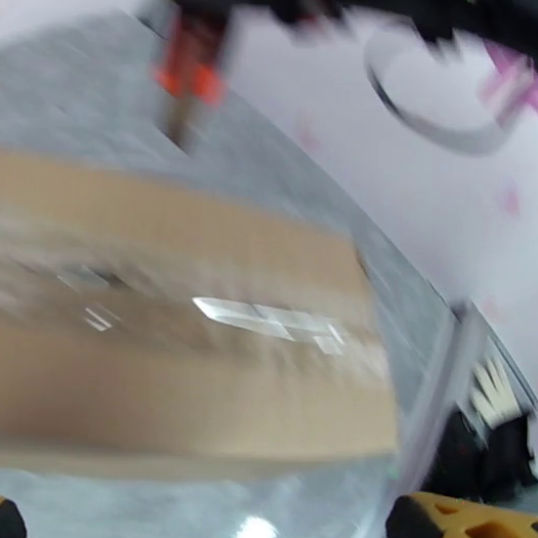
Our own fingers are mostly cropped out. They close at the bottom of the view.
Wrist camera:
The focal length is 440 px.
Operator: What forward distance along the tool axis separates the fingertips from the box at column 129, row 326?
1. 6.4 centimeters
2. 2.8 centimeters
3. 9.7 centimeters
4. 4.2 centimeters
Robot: 3.
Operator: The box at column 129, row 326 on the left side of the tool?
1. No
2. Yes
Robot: 2.
